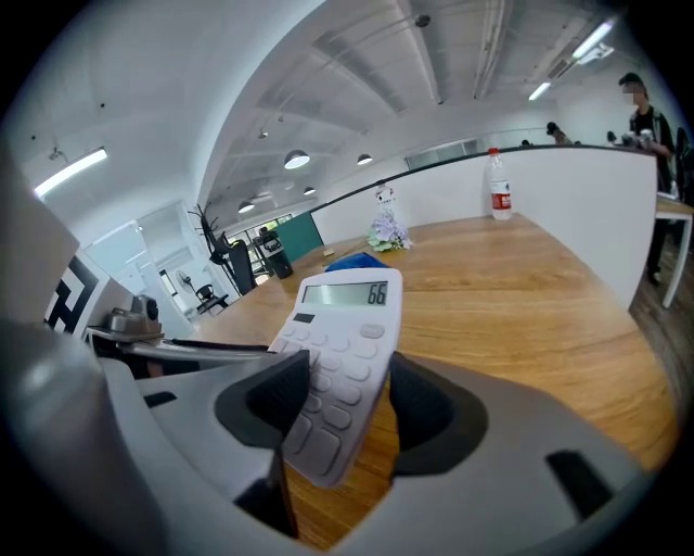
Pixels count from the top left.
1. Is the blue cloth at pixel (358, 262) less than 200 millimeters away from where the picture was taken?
Nope.
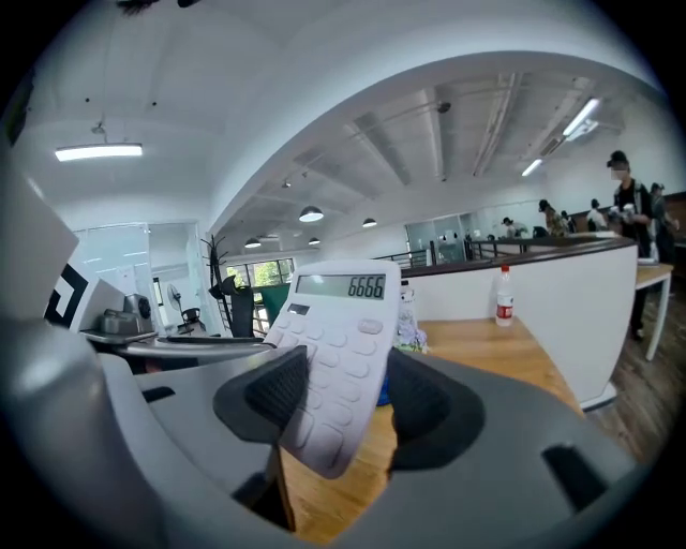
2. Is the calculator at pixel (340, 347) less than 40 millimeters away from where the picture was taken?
Nope.
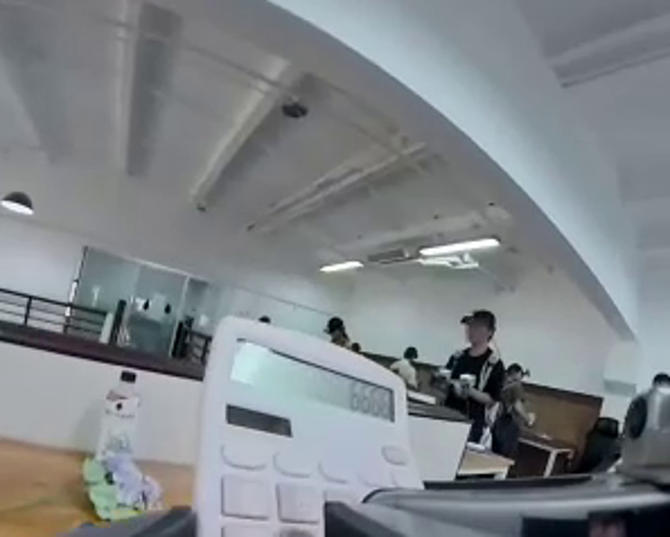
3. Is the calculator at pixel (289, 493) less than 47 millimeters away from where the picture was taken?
Nope.
